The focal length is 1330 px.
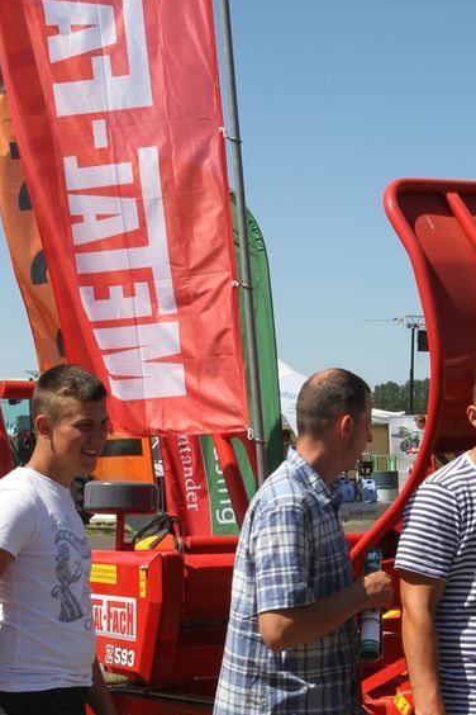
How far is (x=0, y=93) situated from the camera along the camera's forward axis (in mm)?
9207

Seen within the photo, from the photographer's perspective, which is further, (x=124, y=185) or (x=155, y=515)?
(x=155, y=515)

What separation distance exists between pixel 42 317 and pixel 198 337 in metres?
2.86

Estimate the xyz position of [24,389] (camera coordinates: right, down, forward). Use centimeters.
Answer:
(-143, 22, 894)

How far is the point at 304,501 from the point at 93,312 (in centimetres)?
260

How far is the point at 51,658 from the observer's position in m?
3.29

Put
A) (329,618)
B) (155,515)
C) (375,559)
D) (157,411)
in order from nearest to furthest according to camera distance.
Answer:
1. (329,618)
2. (375,559)
3. (157,411)
4. (155,515)

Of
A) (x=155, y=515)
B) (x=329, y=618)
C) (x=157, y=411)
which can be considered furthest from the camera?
(x=155, y=515)

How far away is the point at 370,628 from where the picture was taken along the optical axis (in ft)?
11.0

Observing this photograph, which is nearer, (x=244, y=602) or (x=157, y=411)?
(x=244, y=602)

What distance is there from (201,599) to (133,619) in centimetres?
28

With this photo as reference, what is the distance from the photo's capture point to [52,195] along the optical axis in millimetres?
5781

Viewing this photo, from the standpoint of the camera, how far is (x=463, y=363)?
14.7ft

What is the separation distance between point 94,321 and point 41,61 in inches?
44.8

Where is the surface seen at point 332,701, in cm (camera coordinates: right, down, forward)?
(24, 87, 331)

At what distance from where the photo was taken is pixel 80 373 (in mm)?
3474

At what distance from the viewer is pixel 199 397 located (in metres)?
5.61

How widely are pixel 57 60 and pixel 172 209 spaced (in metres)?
0.82

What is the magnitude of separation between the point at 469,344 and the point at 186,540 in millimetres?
1651

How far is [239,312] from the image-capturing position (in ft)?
18.6

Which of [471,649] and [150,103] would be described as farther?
[150,103]

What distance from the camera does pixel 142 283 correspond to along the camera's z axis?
18.6ft

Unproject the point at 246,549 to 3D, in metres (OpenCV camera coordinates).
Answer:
(0.02, 0.49, 3.37)
